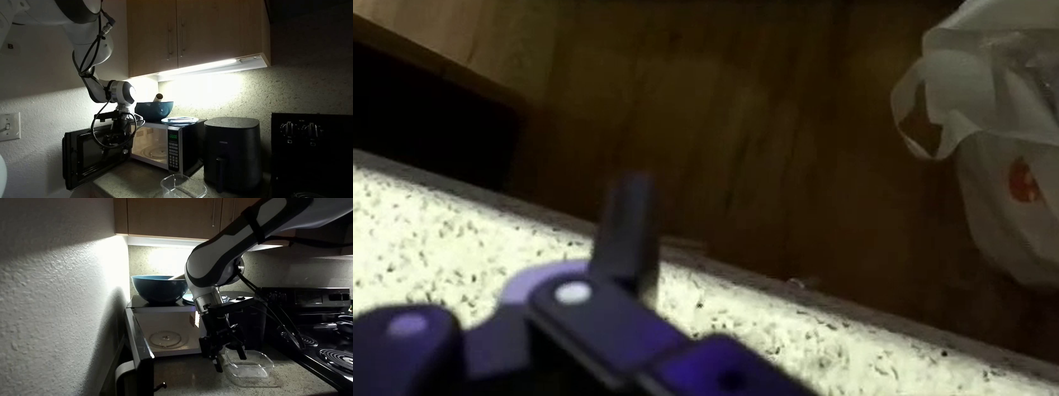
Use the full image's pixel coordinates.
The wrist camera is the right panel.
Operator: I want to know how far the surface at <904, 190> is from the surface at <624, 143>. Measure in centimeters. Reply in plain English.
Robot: Measured point to point, the surface at <904, 190> and the surface at <624, 143> are 36.8 centimeters apart.
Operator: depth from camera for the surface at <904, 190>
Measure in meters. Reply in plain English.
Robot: The surface at <904, 190> lies at roughly 1.165 meters from the camera.
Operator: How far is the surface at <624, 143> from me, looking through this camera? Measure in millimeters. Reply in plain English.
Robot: In this image, the depth of the surface at <624, 143> is roughly 1233 millimeters.
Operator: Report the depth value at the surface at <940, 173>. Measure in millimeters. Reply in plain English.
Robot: The surface at <940, 173> appears at a camera distance of 1158 millimeters.
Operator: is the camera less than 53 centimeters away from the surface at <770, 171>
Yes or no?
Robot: no
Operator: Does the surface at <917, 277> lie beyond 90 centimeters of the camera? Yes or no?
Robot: yes
